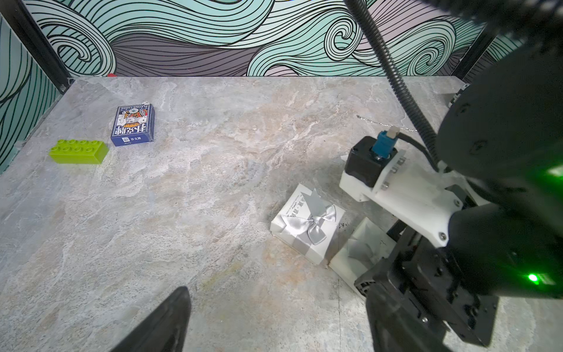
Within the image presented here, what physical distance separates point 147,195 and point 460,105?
35.2 cm

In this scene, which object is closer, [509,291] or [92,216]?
[509,291]

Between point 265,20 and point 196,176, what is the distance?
1.345 ft

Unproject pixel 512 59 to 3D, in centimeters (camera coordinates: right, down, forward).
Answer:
(10.6, -5.1, 8.9)

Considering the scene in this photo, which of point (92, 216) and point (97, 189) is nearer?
point (92, 216)

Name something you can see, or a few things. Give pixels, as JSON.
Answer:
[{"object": "thin silver chain", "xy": [383, 123]}, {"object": "gripped box", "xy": [362, 247]}]

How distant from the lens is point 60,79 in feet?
1.542

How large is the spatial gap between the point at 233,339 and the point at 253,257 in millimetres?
80

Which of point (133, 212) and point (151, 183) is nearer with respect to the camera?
point (133, 212)

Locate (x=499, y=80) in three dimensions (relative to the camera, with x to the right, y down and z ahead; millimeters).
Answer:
(103, -43, 91)

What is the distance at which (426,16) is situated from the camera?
1.826 feet

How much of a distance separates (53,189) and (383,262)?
0.439 m

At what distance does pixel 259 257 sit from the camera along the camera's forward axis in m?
0.255

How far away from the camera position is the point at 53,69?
18.02 inches

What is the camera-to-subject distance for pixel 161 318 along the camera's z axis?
0.238 feet

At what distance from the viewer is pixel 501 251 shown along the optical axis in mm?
118

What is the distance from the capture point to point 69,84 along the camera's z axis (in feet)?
1.578

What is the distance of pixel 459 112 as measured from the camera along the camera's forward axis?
10.5 centimetres
